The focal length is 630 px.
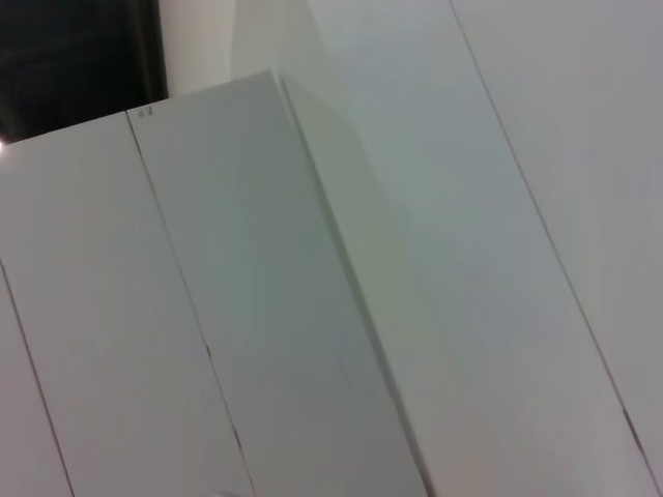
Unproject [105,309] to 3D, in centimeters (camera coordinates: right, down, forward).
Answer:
(-50.5, 12.6, 136.7)

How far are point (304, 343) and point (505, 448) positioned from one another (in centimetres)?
57.3

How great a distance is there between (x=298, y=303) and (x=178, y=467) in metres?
0.42

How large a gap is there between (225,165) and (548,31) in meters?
0.99

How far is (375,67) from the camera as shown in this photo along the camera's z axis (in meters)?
0.86

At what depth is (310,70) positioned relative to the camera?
113.3cm

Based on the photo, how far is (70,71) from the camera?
3.25 meters

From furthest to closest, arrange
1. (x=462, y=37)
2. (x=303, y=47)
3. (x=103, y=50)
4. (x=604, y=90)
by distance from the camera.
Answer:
(x=103, y=50) → (x=303, y=47) → (x=462, y=37) → (x=604, y=90)

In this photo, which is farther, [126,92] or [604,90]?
[126,92]

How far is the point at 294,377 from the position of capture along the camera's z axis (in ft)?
4.49

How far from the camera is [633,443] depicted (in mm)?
623

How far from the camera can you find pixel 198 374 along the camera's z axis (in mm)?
1361

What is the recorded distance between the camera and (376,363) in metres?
1.38

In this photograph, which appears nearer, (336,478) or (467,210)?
(467,210)

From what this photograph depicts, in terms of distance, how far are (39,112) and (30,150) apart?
2295 millimetres

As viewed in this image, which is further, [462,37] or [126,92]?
[126,92]

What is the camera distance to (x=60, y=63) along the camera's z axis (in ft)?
10.46

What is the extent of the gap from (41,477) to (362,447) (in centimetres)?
67.3

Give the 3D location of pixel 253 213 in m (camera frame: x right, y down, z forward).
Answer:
(-0.191, -0.083, 1.405)

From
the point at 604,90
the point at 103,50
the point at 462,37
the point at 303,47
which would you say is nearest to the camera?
the point at 604,90

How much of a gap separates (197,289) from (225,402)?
0.827ft

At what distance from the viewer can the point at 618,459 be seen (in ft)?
2.15

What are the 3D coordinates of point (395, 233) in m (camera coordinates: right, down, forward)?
(0.092, -0.028, 1.017)
